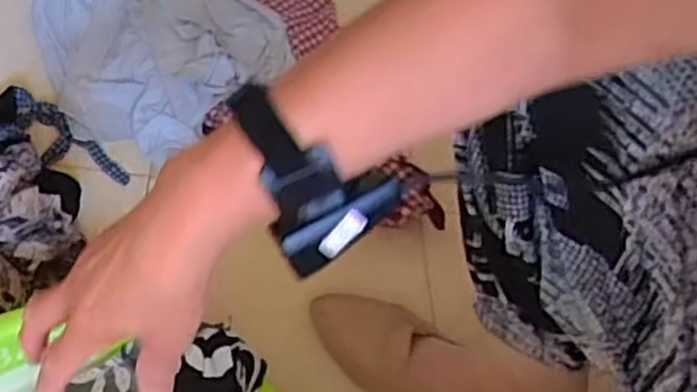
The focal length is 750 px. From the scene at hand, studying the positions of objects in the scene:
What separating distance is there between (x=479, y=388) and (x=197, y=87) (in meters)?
0.414

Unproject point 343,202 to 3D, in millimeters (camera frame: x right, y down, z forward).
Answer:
(-5, 2, 403)

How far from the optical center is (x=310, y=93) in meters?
0.360

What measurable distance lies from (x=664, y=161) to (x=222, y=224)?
235mm

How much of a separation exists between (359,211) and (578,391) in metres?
0.319

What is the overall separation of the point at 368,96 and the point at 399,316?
419mm

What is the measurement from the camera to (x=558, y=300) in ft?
1.794

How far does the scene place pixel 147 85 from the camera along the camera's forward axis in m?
0.855

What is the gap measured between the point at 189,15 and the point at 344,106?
61.0 cm

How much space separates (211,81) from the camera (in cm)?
84.2

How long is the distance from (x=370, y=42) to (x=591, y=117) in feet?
0.548

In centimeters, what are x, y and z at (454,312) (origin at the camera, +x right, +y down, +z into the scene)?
(9.1, 10.7, 79.1)

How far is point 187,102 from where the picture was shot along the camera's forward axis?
0.834 meters

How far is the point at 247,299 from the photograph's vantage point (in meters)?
0.747

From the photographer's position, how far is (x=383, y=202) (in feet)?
1.355

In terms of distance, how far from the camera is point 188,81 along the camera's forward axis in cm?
83.0

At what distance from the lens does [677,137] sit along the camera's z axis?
0.446 meters

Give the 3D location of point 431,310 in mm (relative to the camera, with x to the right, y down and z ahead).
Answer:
(70, 106, 790)
